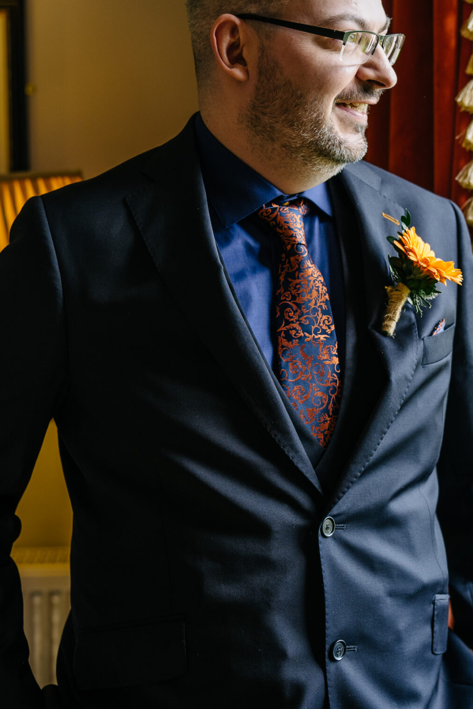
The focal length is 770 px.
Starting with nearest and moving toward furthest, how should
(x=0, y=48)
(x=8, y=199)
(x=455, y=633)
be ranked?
(x=455, y=633)
(x=8, y=199)
(x=0, y=48)

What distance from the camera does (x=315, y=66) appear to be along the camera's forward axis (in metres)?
1.04

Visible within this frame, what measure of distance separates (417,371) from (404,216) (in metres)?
0.23

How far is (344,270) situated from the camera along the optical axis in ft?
3.61

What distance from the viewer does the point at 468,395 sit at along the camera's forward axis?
1.19 meters

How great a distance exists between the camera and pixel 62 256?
1.02m

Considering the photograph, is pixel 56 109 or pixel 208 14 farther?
pixel 56 109

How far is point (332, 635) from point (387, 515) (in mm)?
165

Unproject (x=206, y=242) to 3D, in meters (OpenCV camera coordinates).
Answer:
(-0.04, -0.15, 1.01)

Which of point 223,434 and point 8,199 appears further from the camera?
point 8,199

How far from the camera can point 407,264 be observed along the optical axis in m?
1.06

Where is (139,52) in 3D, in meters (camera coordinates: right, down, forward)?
(-0.25, -0.77, 1.92)

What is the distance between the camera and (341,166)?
109cm

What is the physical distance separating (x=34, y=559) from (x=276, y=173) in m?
1.10

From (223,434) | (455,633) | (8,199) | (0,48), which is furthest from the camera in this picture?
(0,48)

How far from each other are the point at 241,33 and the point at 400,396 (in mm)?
563

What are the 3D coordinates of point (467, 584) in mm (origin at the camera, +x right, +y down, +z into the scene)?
(368, 364, 1248)

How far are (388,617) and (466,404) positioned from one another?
35cm

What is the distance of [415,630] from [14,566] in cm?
57

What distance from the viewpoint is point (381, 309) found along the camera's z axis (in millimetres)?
1073

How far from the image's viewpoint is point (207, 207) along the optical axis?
3.42 ft

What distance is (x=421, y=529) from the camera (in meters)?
1.08

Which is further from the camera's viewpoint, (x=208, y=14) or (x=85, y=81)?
(x=85, y=81)
